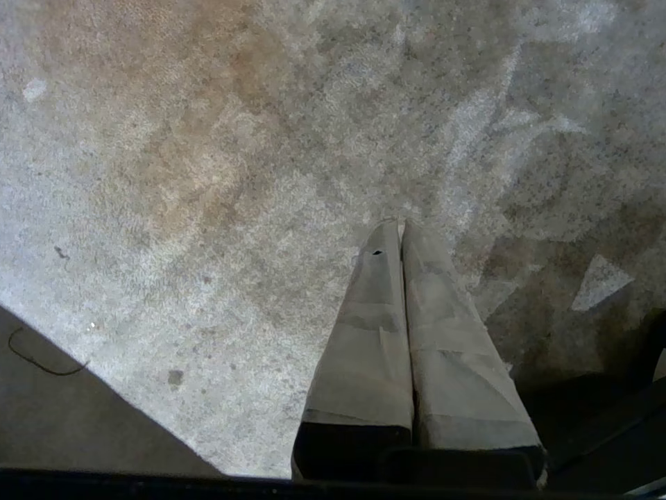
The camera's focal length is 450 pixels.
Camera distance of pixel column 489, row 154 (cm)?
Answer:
43.5
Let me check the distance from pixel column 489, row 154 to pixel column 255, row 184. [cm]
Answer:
23.6
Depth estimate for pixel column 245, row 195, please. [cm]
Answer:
46.9
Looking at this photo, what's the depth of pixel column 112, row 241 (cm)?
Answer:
49.8
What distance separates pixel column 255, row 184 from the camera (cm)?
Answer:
46.5
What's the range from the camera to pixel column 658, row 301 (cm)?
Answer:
46.0
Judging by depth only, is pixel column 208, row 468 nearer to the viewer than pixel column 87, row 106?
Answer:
No
